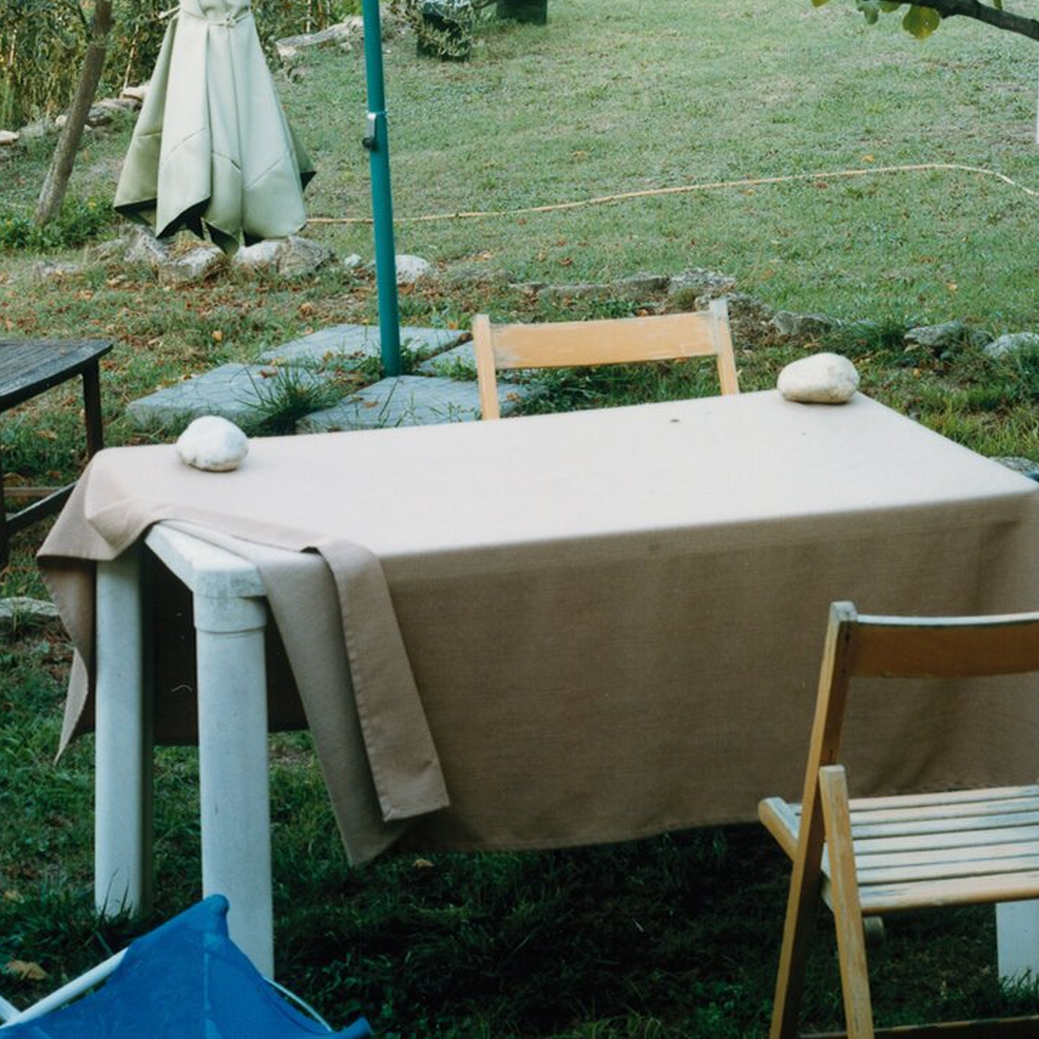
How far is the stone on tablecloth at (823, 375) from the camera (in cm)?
387.1
